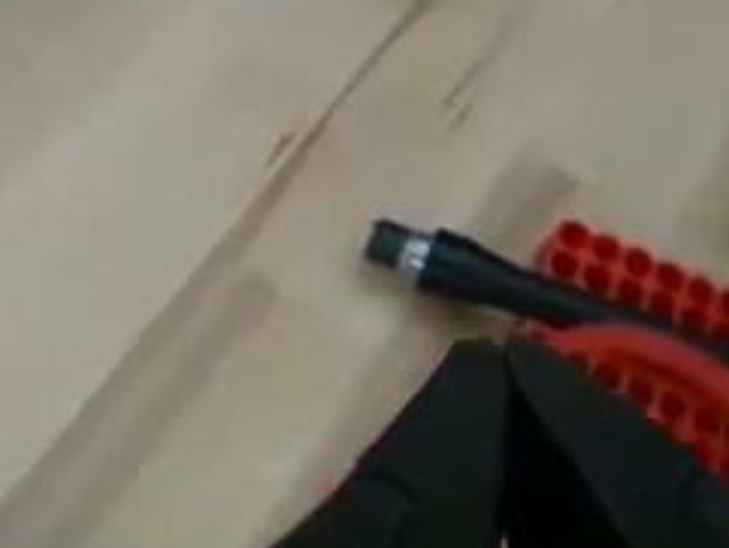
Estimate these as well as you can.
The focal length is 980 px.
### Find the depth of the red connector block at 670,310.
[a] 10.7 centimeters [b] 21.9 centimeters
b

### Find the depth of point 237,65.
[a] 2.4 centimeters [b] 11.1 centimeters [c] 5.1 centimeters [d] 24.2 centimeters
d

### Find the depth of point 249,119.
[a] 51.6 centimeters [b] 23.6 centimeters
b

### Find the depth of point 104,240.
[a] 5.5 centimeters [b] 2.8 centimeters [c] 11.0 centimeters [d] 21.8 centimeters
d

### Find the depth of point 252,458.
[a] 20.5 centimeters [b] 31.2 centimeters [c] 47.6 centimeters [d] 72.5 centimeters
a

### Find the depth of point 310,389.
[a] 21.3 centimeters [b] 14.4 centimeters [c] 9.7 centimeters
a

